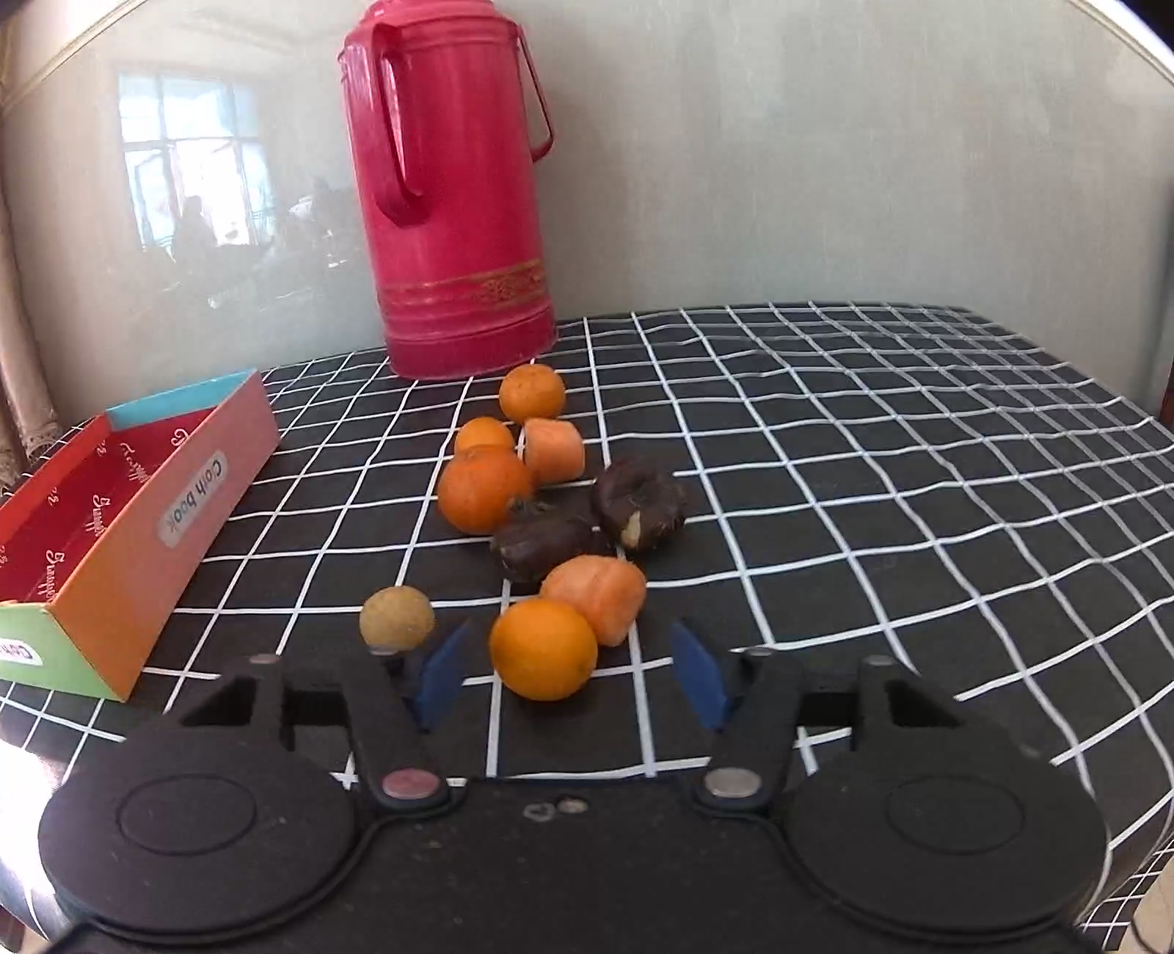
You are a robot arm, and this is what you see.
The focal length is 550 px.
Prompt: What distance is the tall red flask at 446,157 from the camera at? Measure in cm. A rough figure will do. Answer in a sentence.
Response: Relative to the camera, the tall red flask at 446,157 sits at a depth of 32cm.

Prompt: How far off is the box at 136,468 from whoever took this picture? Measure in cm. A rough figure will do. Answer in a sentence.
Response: From where the picture was taken, the box at 136,468 is about 34cm away.

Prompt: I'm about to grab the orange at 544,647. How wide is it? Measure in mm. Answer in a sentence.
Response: The physical width of the orange at 544,647 comes out to 31mm.

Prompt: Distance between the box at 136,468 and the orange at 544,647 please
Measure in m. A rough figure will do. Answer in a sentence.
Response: The vector from the box at 136,468 to the orange at 544,647 has a length of 0.40m.

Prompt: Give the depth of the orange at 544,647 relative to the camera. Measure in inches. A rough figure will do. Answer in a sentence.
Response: The orange at 544,647 has a depth from the camera of 6in.

